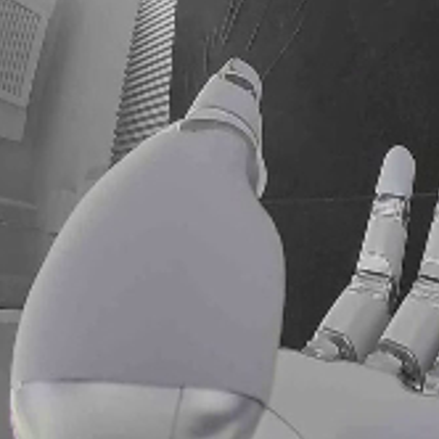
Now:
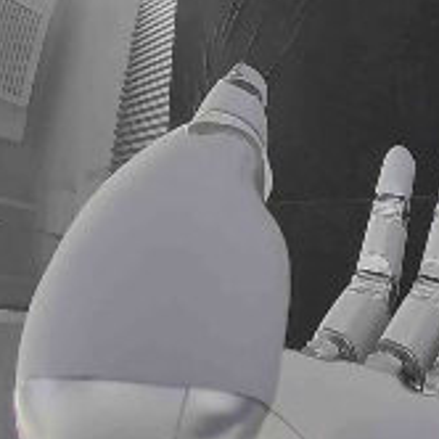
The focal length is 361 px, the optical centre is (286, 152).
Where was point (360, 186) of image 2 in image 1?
[360, 185]
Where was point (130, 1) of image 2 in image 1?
[130, 0]
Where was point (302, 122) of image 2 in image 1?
[302, 122]
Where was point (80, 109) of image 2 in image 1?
[80, 108]
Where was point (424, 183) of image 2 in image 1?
[424, 183]
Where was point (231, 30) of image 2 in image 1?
[231, 29]
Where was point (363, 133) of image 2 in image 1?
[363, 132]
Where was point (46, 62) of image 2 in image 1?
[46, 61]
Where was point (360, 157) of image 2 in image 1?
[360, 156]
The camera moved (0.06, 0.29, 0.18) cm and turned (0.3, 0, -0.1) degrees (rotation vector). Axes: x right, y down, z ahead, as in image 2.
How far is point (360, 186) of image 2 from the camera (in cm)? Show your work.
In image 1: (360, 185)
Lens distortion: too large to triangulate
Depth by eye ≈ 82.1 cm
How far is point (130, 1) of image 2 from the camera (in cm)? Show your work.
In image 1: (130, 0)
Lens distortion: too large to triangulate
Depth by eye ≈ 208.2 cm
